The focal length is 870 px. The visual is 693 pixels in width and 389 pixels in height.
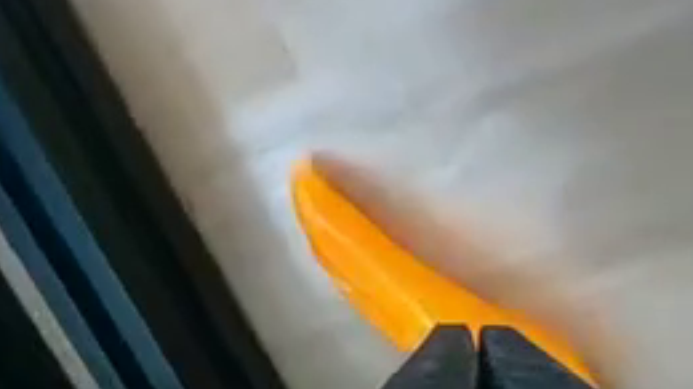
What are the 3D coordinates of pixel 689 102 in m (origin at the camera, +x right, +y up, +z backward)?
(0.044, 0.012, -0.109)

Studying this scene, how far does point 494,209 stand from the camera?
0.128 m

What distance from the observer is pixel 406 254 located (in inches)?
5.30

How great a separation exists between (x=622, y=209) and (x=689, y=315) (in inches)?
0.73

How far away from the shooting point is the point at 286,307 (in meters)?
0.154

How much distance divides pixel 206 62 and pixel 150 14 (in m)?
0.012

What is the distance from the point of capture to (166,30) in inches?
5.62

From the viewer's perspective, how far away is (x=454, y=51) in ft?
0.398

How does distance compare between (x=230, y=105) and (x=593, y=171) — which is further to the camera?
(x=230, y=105)

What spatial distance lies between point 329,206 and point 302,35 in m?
0.026

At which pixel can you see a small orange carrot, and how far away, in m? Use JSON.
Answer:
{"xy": [377, 267], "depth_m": 0.132}

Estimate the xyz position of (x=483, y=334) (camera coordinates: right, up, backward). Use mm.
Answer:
(17, -17, -103)

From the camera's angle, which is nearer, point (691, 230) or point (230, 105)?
point (691, 230)

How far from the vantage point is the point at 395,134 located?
0.429 ft

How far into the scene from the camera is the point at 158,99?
0.490ft

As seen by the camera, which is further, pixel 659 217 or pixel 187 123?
pixel 187 123

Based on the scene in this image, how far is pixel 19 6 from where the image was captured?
146mm

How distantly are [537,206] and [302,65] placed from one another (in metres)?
0.041

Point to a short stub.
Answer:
(571, 366)
